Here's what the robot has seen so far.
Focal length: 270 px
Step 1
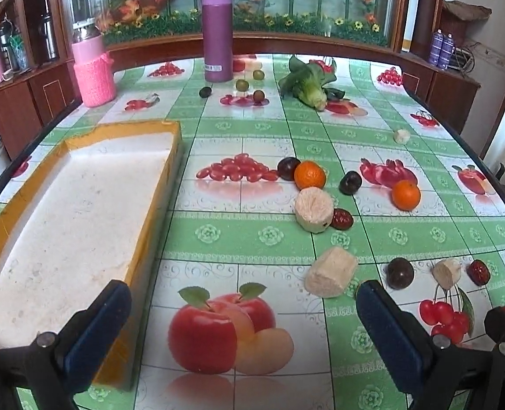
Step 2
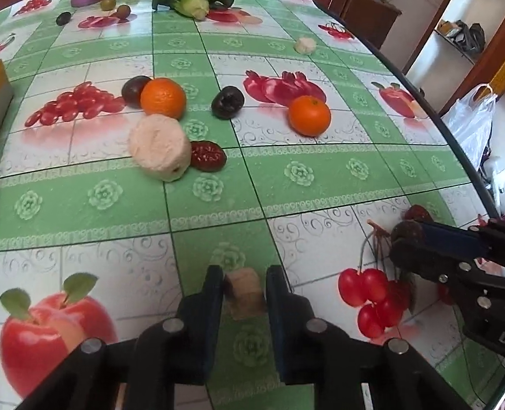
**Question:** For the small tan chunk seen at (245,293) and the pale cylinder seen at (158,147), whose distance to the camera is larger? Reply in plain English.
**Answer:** Between the small tan chunk seen at (245,293) and the pale cylinder seen at (158,147), the more distant from the lens is the pale cylinder.

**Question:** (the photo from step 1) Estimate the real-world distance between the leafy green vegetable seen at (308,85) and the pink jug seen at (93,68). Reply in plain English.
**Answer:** The distance separating the leafy green vegetable seen at (308,85) and the pink jug seen at (93,68) is roughly 0.405 m.

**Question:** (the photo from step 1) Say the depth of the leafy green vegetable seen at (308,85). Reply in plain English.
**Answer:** The picture puts the leafy green vegetable seen at (308,85) at a depth of 0.435 m.

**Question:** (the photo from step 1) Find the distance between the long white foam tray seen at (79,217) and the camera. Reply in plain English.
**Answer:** The picture puts the long white foam tray seen at (79,217) at a depth of 0.250 m.

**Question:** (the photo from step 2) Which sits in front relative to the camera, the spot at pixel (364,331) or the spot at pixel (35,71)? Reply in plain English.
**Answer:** Depth-wise, of the spot at pixel (364,331) and the spot at pixel (35,71), the nearer is the spot at pixel (364,331).

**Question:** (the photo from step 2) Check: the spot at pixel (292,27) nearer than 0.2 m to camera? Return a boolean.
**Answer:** false

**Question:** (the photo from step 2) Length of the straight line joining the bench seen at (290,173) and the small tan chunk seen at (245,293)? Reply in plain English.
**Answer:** A straight line from the bench seen at (290,173) to the small tan chunk seen at (245,293) would be 0.103 m long.

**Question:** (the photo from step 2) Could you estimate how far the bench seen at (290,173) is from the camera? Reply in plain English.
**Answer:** From where the picture was taken, the bench seen at (290,173) is about 0.192 m away.

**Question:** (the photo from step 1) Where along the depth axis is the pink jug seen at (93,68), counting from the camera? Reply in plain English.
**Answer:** From the look of it, the pink jug seen at (93,68) is 0.403 m from the camera.

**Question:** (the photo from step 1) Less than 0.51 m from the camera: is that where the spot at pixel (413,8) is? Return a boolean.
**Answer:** false

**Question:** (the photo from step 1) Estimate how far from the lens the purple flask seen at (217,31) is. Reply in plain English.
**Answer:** The purple flask seen at (217,31) is at a depth of 0.454 m.

